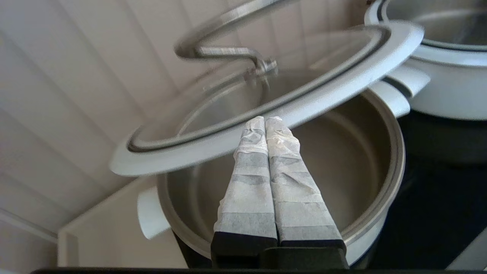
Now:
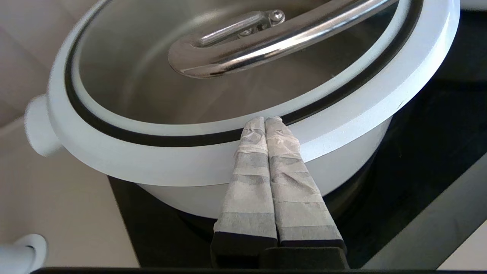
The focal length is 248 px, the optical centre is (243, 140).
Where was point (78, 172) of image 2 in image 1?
[157, 243]
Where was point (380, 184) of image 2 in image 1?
[384, 262]
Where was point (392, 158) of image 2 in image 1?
[392, 240]
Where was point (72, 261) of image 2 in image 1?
out of view
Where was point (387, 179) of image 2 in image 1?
[389, 258]
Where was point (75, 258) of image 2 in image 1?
out of view
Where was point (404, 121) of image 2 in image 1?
[399, 211]
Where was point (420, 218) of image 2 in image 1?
out of view
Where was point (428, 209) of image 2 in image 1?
out of view
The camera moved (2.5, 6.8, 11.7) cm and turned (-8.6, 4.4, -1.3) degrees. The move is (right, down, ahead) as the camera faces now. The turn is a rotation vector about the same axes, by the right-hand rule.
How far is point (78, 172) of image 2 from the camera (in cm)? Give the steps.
In image 1: (157, 243)
Lens distortion: small
Without the rotation = (157, 243) rotated by (8.6, -4.4, 1.3) degrees = (138, 202)
Shift in x = 138 - 78 = 60 px
Pixels from centre = 138 - 243 = -105 px
Depth = (focal length * move right - pixels from centre * move ahead) / shift = (248 * 2.5 - (-105) * 11.7) / 60 = (620 - (-1228.5)) / 60 = 1848.5 / 60 = 30.8 cm
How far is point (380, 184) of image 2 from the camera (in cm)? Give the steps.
In image 1: (384, 262)
Lens distortion: small
Without the rotation = (384, 262) rotated by (8.6, -4.4, 1.3) degrees = (350, 218)
Shift in y = 218 - 184 = 34 px
Pixels from centre = 218 - 140 = 78 px
Depth = (focal length * move down - pixels from centre * move ahead) / shift = (248 * 6.8 - 78 * 11.7) / 34 = (1686.4 - 912.6) / 34 = 773.8 / 34 = 22.8 cm
